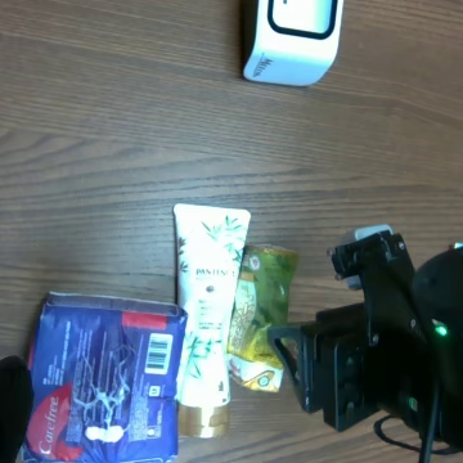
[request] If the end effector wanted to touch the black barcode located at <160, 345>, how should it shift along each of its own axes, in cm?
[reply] left 7 centimetres, then down 17 centimetres, then forward 20 centimetres
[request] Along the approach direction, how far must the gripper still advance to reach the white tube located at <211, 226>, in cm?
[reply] around 30 centimetres
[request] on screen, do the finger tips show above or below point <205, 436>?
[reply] above
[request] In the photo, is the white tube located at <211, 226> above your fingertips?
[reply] yes
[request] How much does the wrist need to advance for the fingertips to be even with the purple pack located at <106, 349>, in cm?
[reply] around 19 centimetres
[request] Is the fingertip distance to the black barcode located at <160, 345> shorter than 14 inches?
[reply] yes
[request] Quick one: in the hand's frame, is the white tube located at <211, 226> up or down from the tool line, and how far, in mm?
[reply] down 104 millimetres
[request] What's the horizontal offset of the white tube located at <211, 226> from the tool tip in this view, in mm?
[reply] left 32 millimetres
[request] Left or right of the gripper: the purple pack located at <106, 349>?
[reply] left
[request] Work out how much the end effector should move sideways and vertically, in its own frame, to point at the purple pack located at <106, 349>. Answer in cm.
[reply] left 11 centimetres, then down 16 centimetres
